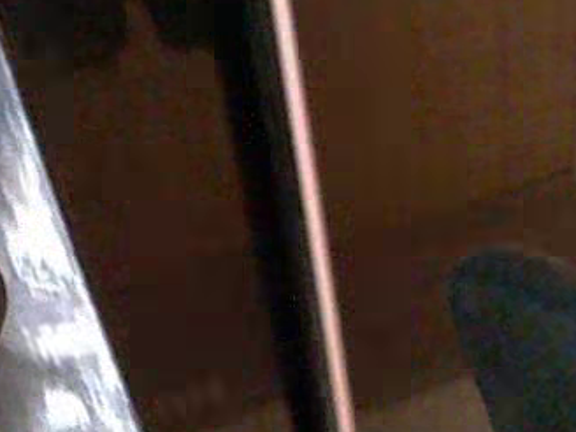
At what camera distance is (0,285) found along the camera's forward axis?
0.322ft

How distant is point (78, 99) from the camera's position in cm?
12.9

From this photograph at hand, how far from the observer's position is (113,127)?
134 millimetres

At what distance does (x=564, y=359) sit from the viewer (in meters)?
0.08

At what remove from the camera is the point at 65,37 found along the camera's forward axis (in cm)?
12.3

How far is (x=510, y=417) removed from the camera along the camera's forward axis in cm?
8.8

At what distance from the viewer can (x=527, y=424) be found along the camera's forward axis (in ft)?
0.28

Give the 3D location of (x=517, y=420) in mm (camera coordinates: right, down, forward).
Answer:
(26, 24, 86)

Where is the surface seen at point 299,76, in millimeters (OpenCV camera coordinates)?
(2, -26, 137)

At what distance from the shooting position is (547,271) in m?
0.09

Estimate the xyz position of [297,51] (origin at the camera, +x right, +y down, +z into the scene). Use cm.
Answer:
(0.1, -3.1, 13.5)

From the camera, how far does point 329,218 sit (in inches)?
5.86
